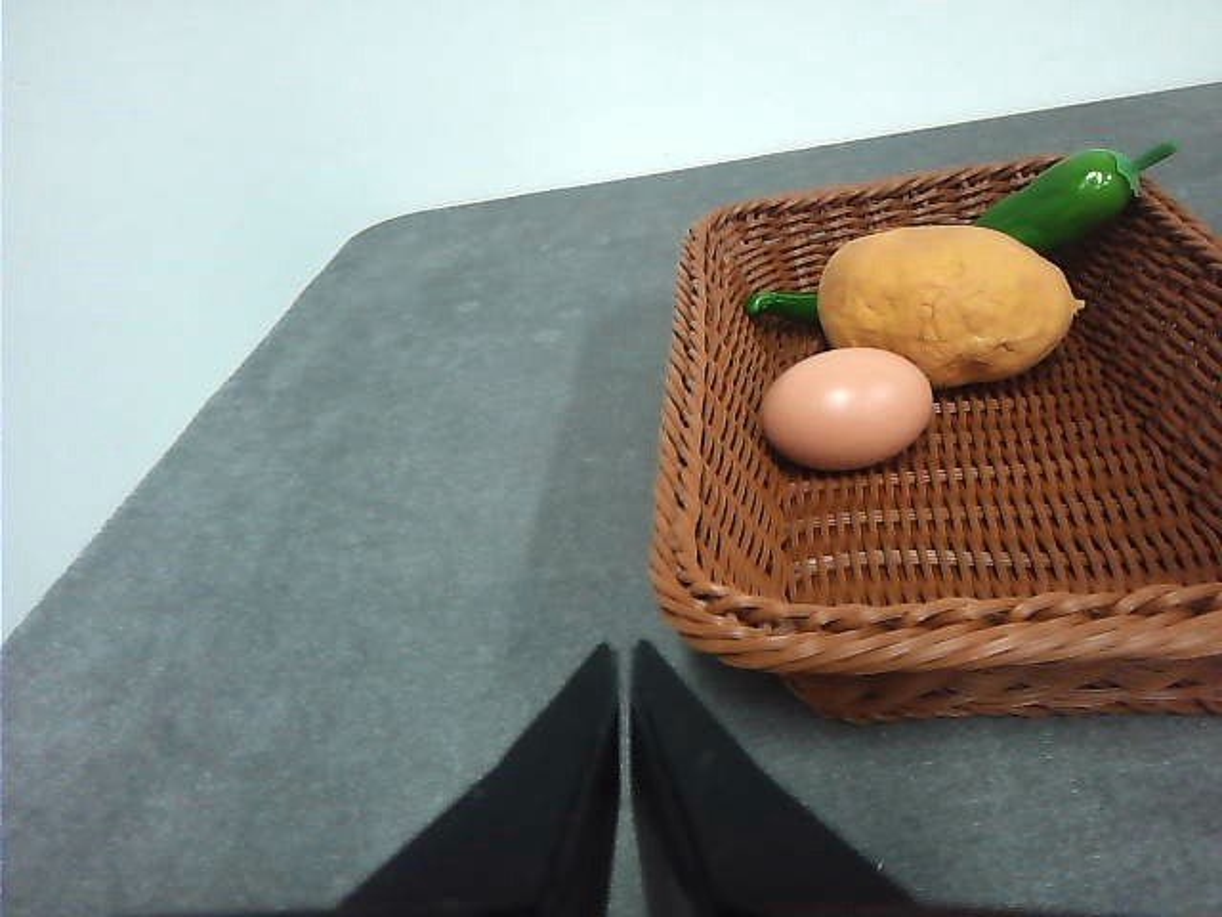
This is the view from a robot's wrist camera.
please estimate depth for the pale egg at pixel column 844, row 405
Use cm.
Approximately 29.7 centimetres.

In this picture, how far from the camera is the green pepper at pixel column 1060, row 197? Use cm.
Approximately 35.3 centimetres.

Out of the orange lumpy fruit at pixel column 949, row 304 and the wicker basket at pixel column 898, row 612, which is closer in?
The wicker basket.

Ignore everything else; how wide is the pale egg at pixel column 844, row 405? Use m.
Approximately 0.059 metres.

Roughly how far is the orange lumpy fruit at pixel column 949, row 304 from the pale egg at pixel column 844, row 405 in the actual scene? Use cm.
Approximately 5.9 centimetres.

